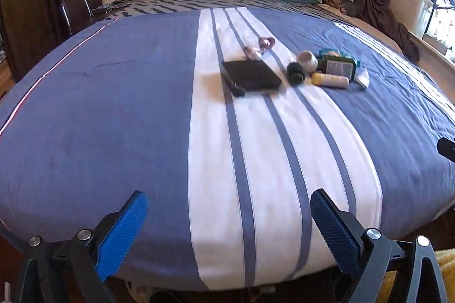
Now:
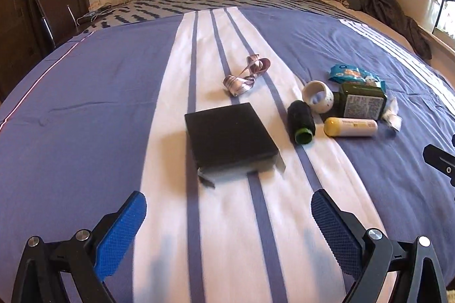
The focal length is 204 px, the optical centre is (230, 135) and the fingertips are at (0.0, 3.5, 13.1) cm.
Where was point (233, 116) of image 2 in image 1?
[253, 64]
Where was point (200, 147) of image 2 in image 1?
[234, 75]
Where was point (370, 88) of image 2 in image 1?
[344, 59]
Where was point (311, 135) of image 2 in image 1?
[302, 78]
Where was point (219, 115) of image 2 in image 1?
[244, 63]
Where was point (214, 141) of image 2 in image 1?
[242, 74]
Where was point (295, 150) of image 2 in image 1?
[292, 87]
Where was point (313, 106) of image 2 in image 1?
[303, 66]
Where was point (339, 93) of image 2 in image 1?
[322, 61]
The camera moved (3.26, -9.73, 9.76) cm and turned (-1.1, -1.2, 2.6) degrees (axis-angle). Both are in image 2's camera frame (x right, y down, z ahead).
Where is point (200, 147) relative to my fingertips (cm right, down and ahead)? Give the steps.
In image 1: (234, 75)
Lens distortion: small
Without the rotation = (234, 75) rotated by (1.1, 1.2, -2.6) degrees = (235, 70)
Parallax in y = 70 − 147 = -77 px
Pixels from centre = 70 − 135 = -65 px
Depth = (focal length × move down − pixels from centre × move ahead) ÷ parallax = (204 × (-9.73) − (-65) × 9.76) ÷ (-77) = (-1984.92 − (-634.4)) ÷ (-77) = -1350.52 ÷ (-77) = 17.5 cm
Right of the camera = (x − centre x) × depth ÷ focal length = (200 − 230) × 17.5 ÷ 204 = -2.6 cm
Down from the camera = (y − centre y) × depth ÷ focal length = (147 − 135) × 17.5 ÷ 204 = 1.0 cm
Offset = (right, down, depth) − fingertips = (-2.6, 1.0, 17.5) − (0.0, 3.5, 13.1) = (-2.6, -2.5, 4.4) cm
Between the fingers? no
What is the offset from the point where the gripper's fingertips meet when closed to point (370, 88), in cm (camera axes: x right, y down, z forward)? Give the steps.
In image 1: (344, 59)
Lens distortion: too large to triangulate
Estimated depth ≈ 20.6 cm
Right of the camera ≈ 17.5 cm
Down from the camera ≈ -5.8 cm
Offset = (right, down, depth) − fingertips = (17.5, -5.8, 20.6) − (0.0, 3.5, 13.1) = (17.5, -9.3, 7.5) cm
Between the fingers? no
